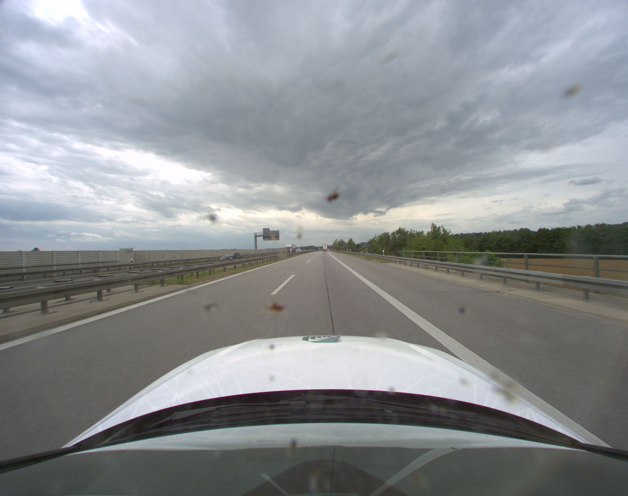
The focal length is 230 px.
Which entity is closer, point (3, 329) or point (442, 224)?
point (3, 329)

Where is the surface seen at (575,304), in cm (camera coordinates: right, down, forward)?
(627, 140, 574)

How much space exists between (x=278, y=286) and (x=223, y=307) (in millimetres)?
3381

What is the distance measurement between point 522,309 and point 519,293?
201cm

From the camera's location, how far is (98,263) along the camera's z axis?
23.8 m

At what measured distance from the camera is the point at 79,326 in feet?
15.6

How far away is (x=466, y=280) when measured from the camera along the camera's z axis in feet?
33.0

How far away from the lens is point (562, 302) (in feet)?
19.6

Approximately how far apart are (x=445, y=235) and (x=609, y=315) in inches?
1021

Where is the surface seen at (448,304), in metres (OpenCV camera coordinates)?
(3.39, 1.50, 6.14)

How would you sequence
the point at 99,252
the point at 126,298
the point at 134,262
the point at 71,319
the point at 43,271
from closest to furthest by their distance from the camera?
the point at 71,319, the point at 126,298, the point at 43,271, the point at 99,252, the point at 134,262

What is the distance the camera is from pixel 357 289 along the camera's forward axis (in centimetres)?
841

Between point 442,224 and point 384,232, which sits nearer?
point 442,224

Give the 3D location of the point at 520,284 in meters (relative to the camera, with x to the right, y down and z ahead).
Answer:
(7.27, 1.36, 8.43)

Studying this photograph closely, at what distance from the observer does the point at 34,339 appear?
397 centimetres

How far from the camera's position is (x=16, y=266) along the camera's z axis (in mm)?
17378

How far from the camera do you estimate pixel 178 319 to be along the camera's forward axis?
17.0 ft

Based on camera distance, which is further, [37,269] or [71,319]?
[37,269]

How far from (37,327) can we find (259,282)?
666 cm

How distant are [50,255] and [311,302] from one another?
25.7m

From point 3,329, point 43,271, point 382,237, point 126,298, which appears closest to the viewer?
point 3,329

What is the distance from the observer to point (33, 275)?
18387 millimetres

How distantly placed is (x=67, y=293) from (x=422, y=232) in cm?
3057
